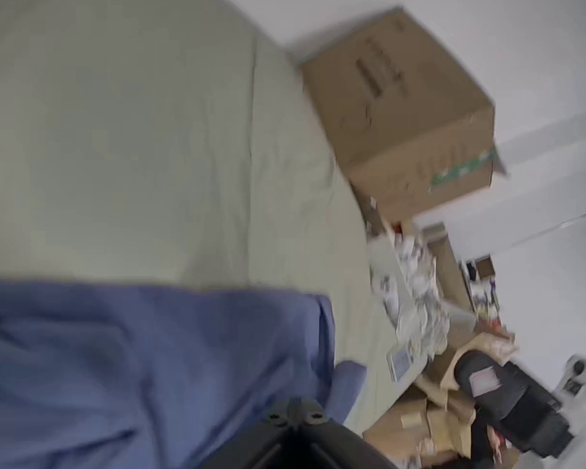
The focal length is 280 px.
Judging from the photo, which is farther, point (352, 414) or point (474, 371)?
point (352, 414)

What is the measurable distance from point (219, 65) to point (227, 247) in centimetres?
35.6

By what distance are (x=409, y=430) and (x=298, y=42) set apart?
1826mm

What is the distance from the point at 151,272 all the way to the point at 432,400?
138.5cm

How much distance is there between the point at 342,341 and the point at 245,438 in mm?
360

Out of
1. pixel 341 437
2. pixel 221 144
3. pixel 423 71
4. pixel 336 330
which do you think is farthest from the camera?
pixel 423 71

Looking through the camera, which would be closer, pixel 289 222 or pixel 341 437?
pixel 341 437

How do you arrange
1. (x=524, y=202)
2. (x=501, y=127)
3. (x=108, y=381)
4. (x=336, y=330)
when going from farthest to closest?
(x=524, y=202), (x=501, y=127), (x=336, y=330), (x=108, y=381)

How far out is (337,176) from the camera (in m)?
0.761

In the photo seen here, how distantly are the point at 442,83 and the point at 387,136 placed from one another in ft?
0.838

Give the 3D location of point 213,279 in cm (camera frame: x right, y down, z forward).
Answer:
(-7.2, 3.9, 24.0)

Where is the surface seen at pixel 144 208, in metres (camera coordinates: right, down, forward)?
(-0.121, -0.025, 0.207)

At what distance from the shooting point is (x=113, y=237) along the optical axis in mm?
175

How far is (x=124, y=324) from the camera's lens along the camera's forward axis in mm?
148

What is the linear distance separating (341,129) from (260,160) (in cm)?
53.7

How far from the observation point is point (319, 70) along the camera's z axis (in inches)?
38.53

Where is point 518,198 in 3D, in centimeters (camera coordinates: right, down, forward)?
(254.6, -54.3, 248.7)

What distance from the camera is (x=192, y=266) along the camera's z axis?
22.7 centimetres

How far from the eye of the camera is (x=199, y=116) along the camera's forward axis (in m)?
0.321

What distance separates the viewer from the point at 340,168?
0.820m

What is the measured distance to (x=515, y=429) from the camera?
12.6cm

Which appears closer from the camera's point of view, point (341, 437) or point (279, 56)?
point (341, 437)

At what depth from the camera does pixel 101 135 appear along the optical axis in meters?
0.193
